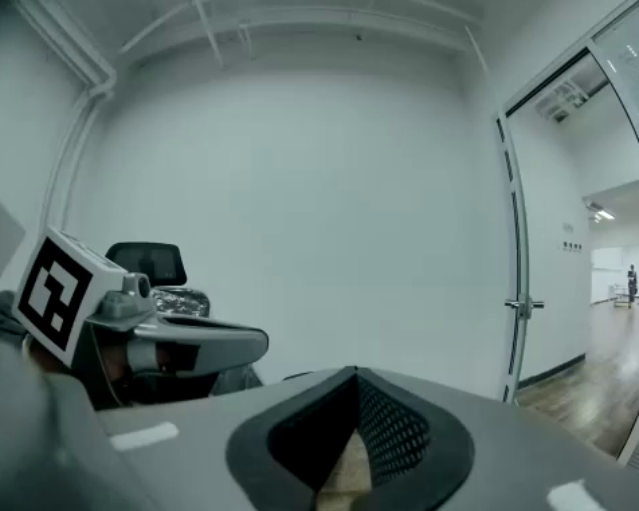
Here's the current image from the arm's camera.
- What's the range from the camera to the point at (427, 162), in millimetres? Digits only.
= 1224
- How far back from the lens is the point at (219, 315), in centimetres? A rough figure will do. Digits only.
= 122
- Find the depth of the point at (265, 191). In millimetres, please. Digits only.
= 1253
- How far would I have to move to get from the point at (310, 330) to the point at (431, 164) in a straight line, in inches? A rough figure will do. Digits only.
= 54
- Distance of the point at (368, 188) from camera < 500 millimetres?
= No.
